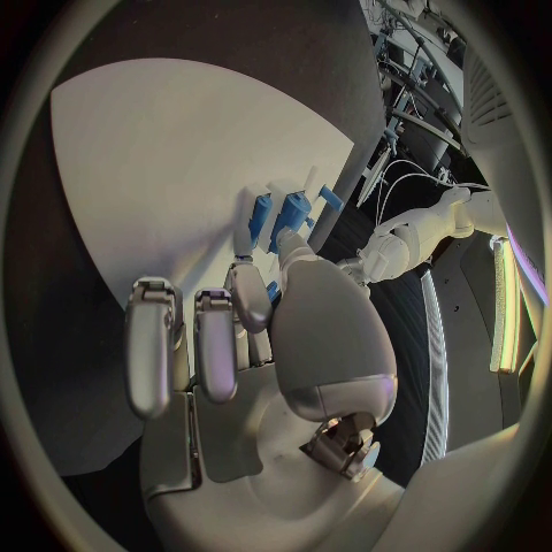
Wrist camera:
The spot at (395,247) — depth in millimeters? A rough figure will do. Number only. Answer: 296
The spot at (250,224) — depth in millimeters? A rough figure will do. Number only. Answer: 134
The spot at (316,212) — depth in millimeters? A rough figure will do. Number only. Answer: 309
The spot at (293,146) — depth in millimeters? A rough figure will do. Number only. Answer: 131
